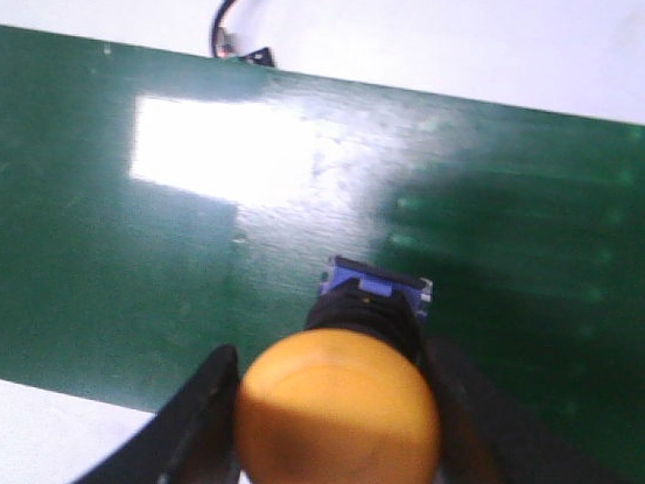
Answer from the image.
Query: Can you tell if the point at (386, 208) is closer to the camera than the point at (202, 374)? (yes/no)
Result: No.
Query: Estimate the camera's range to the point at (184, 332). (in millimetres) A rough figure will do.
Result: Maybe 238 mm.
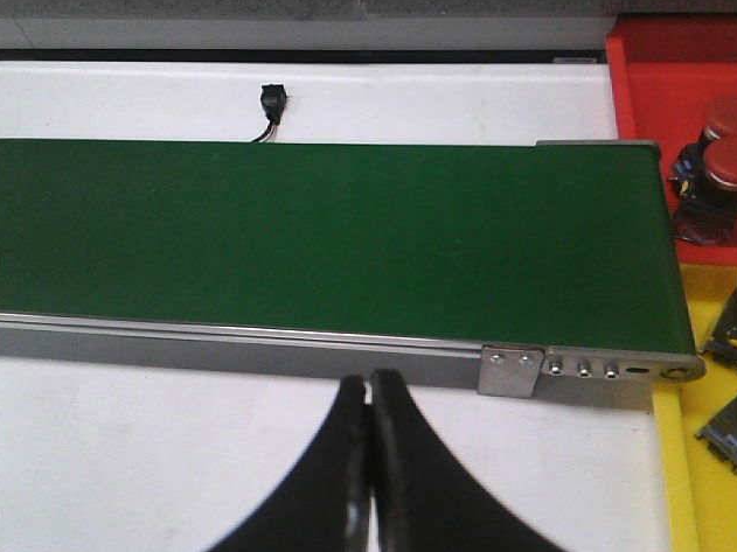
Query: Estimate the camera's range to the point at (734, 138). (in millimetres) A rough figure will do.
Result: Maybe 360 mm.
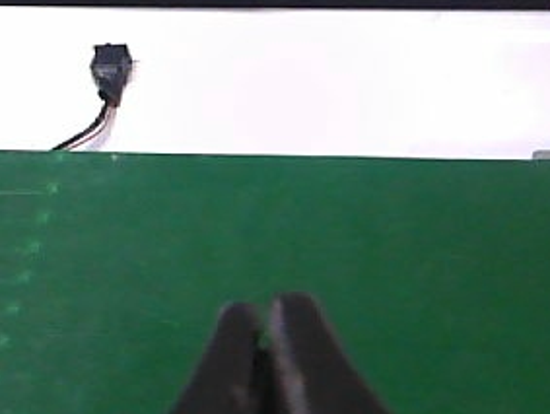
Query: Estimate the camera's range to the point at (389, 35). (in millimetres) A rough figure will do.
Result: Maybe 551 mm.
